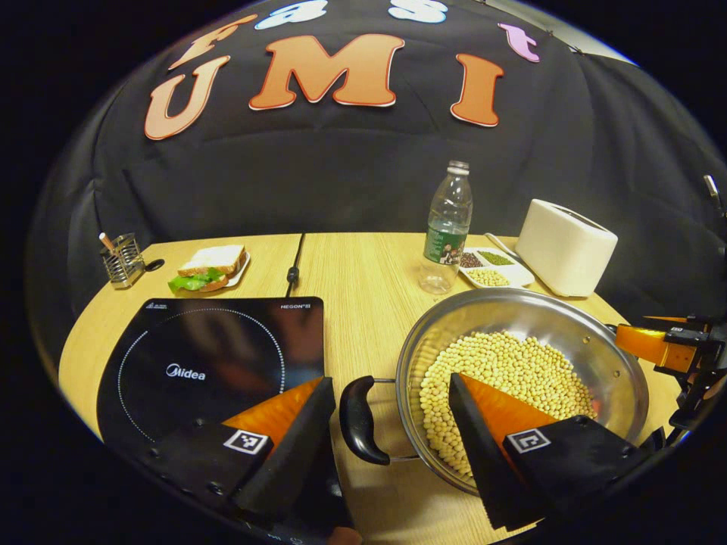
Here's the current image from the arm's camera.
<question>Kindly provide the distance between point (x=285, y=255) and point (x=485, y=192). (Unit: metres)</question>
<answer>0.568 metres</answer>
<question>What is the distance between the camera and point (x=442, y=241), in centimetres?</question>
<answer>33.3 centimetres</answer>
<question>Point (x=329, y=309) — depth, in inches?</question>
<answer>13.2 inches</answer>
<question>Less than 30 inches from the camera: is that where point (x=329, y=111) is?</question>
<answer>yes</answer>
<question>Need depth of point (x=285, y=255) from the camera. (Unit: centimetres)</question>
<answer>48.0 centimetres</answer>
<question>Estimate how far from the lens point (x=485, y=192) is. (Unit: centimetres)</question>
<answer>60.2 centimetres</answer>
